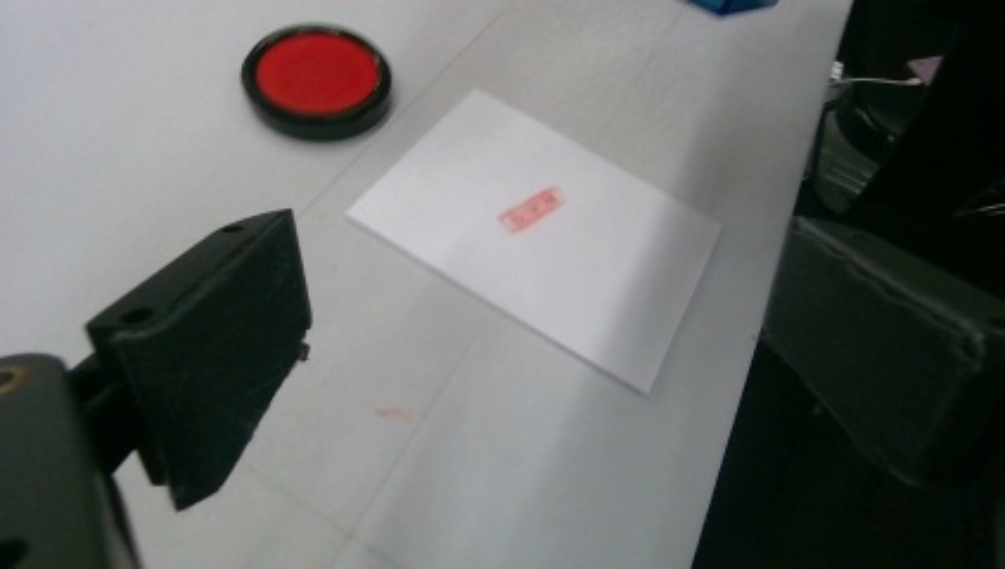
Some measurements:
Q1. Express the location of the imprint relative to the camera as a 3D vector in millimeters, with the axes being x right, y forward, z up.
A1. 15, 243, 34

